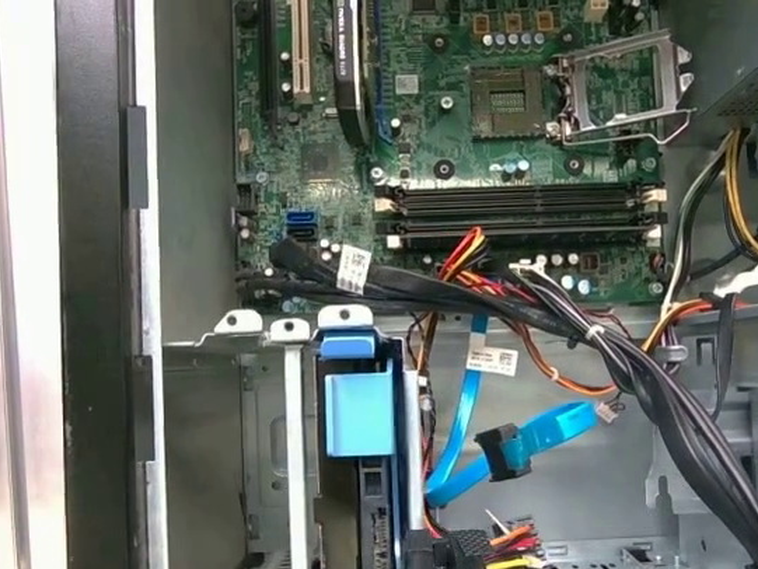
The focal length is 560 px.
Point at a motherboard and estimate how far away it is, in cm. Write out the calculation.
Pixel: (400, 119)
Endpoints: (236, 151), (659, 151)
Span in the image = 659 - 236 = 423 px
Physical span ≈ 24.3 cm
Depth = focal length · physical span / span in the image = 560 · 24.3 / 423 = 32.2 cm
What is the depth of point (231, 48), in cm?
32.3
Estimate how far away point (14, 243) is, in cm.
33.9
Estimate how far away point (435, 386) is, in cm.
33.0
